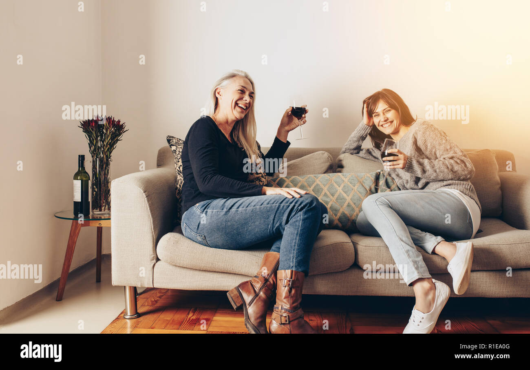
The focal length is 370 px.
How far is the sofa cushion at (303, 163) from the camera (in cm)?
201.2
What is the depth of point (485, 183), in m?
1.914
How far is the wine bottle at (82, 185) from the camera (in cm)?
184.6
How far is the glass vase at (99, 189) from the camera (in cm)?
193.9
